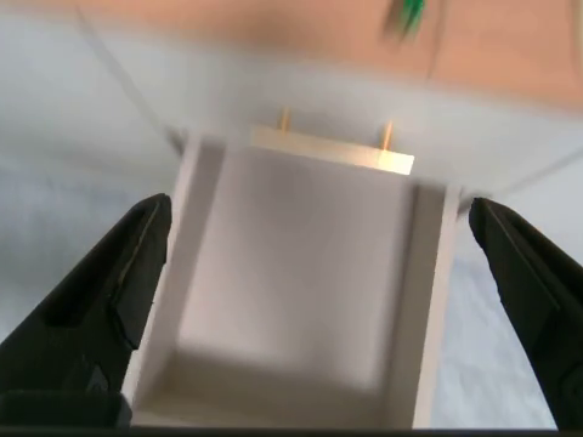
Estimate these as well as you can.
Input: Give me the depth of the point at x=471, y=334. Measure in centimeters. No need to be exact. Return JSON.
Output: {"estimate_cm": 96}
Input: Determine whether the point at x=356, y=346 or the point at x=9, y=257 is closer to the camera. Return JSON.
Output: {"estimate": "point at x=356, y=346"}
Input: Estimate the camera's range to the point at x=287, y=403. Measure in centimeters. No need to be exact. Return JSON.
Output: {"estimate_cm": 60}
Input: What's the z-distance of the point at x=192, y=198 from the camera in centimeters? No need to be exact. Return JSON.
Output: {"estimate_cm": 53}
Input: What distance separates the point at x=315, y=396 from the camera in centimeters? No need to be exact. Return JSON.
Output: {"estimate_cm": 60}
